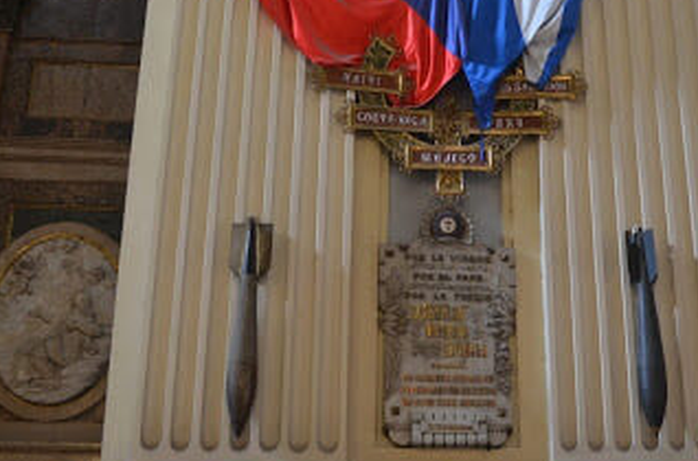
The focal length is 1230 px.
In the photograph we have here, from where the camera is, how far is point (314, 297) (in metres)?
6.47

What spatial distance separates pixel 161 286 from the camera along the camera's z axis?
6348 mm

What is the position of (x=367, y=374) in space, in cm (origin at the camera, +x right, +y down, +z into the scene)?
(10, 75, 650)

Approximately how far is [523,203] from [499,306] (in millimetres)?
643

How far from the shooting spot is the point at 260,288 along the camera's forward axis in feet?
21.0

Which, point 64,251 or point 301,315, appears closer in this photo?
point 301,315

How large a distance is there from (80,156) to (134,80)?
0.89m

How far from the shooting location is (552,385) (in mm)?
6430

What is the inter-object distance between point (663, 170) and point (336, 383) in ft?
7.25

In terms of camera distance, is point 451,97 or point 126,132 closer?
point 451,97

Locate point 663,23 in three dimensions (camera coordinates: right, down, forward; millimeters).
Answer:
(1885, -1241, 7204)

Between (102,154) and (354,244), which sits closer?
(354,244)

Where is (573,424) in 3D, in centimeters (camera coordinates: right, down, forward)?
(116, 100, 635)

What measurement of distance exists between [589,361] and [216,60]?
2617 millimetres

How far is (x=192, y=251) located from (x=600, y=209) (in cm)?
223

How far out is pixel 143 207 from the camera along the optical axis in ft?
21.5

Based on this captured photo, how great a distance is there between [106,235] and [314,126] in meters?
4.81

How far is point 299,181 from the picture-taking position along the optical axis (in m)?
6.70

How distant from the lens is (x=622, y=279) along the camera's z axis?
6.62 metres

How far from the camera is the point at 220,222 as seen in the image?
6.56 meters

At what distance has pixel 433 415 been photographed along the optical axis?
6.42 m
